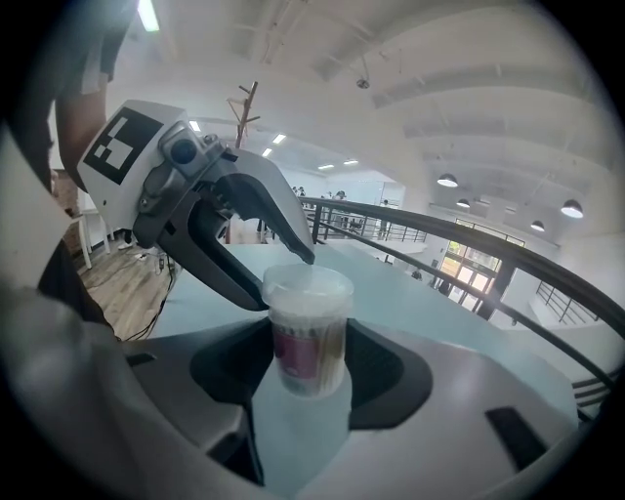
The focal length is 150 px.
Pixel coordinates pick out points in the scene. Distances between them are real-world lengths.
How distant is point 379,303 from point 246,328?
40.1 cm

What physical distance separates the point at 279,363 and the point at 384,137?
4.782 metres

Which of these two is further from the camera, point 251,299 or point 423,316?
point 423,316

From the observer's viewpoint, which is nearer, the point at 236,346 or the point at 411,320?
the point at 236,346

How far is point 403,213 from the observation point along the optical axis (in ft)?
2.309

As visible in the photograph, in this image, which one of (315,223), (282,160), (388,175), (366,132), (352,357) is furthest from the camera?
(282,160)

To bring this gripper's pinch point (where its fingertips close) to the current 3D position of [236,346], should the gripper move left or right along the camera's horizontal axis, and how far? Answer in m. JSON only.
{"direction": "left", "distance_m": 0.025}

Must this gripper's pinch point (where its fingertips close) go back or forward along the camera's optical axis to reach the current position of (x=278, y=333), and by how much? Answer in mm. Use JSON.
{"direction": "back", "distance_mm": 29}

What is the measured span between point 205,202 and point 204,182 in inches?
0.62

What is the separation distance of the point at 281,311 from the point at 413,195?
6.071 meters

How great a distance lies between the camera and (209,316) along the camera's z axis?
23.5 centimetres

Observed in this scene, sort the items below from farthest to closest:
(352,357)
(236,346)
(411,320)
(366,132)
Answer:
(366,132) → (411,320) → (352,357) → (236,346)

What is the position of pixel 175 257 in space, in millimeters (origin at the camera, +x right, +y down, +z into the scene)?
(-95, 7, 81)

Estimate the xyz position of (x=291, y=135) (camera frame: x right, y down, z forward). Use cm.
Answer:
(-41.7, -234.6, 262.3)

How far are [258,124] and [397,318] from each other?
11.460 ft

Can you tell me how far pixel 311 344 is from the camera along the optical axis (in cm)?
7.3

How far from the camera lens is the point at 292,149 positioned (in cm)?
446.1

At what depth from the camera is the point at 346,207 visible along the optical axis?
1.104m

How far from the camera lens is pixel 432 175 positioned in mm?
4233

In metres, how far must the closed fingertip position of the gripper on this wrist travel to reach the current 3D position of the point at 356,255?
0.682

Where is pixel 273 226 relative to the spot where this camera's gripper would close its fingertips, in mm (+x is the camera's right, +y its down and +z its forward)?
(-23, -70, 6)

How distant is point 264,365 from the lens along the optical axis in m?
0.074

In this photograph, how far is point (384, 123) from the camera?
2953 millimetres

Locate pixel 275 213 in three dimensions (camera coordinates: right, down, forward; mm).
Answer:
(-26, -25, 105)

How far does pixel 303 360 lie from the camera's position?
0.076 metres

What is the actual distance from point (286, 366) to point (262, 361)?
0.019m

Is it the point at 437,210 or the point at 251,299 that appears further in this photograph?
the point at 437,210
